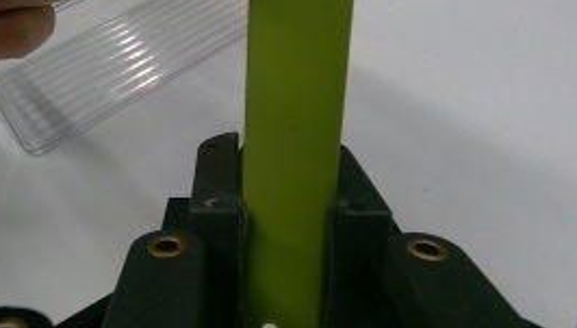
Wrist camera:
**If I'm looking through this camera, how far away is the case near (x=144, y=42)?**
Approx. 12 inches

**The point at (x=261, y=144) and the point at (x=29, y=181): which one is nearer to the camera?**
The point at (x=261, y=144)

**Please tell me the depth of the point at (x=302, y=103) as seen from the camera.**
Approx. 3 inches

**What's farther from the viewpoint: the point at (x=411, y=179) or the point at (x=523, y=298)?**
The point at (x=411, y=179)

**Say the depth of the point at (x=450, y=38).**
Approx. 12 inches

